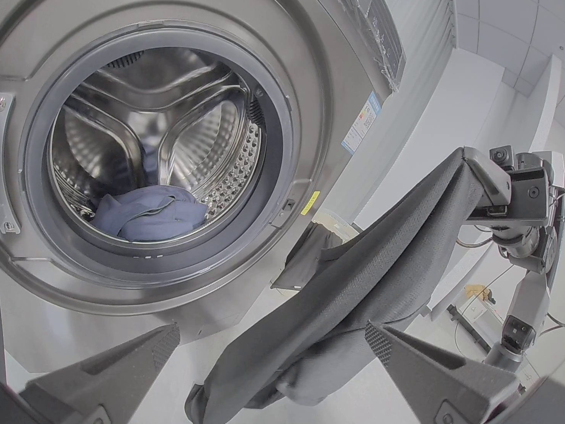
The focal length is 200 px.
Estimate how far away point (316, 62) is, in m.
0.195
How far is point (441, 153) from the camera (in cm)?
167.7
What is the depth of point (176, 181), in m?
0.509
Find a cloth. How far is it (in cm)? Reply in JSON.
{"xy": [154, 212], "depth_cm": 35.4}
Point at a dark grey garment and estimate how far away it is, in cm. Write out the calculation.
Position in the image: (303, 260)
Edges: (287, 289), (328, 229)
Apparent size = sqrt((328 - 287)^2 + (289 - 229)^2) = 73 px
True size ≈ 25.4 cm
Distance from the camera = focal length * true size / apparent size = 200 * 25.4 / 73 = 69.6 cm
